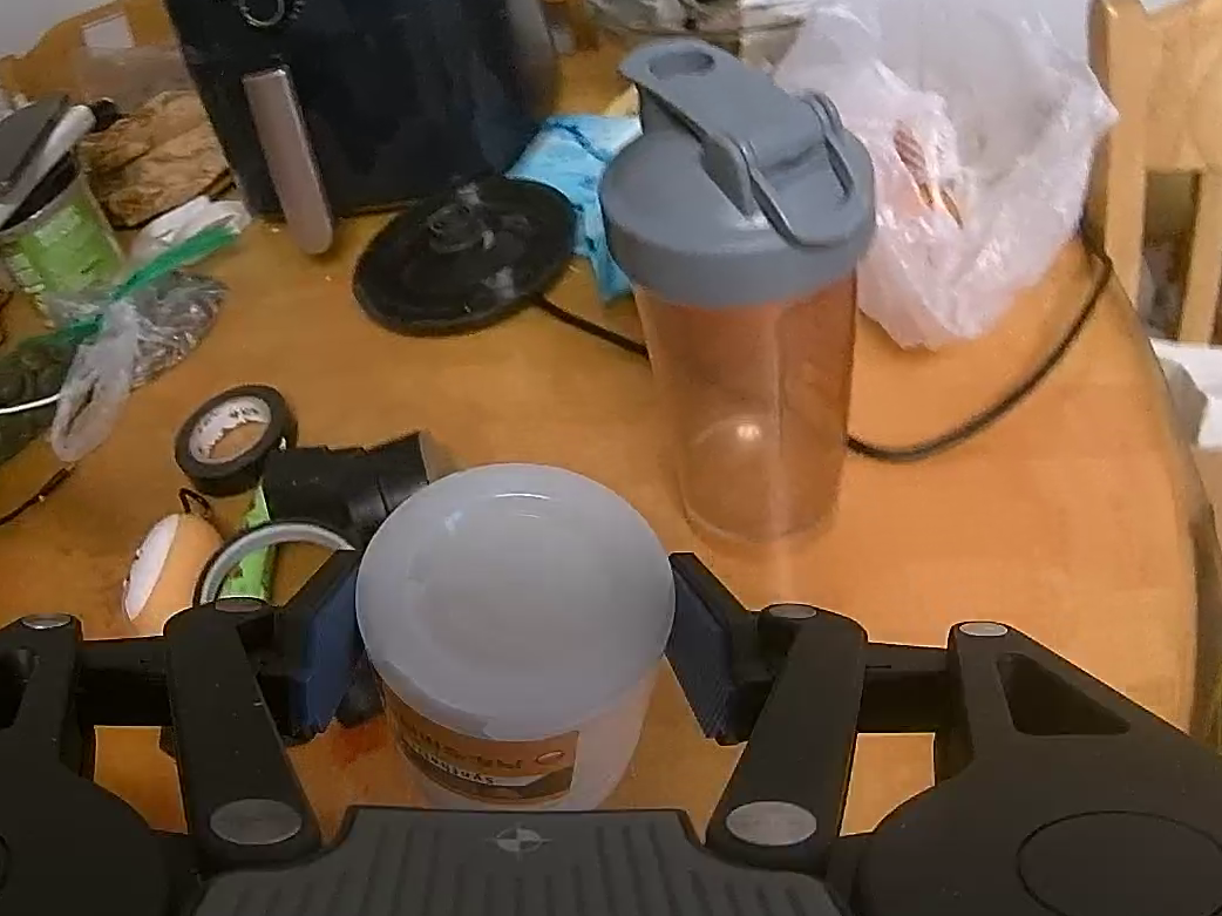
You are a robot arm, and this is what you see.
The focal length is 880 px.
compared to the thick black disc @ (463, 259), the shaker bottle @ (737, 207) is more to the right in this shot.
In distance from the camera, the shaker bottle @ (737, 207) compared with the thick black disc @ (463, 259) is closer.
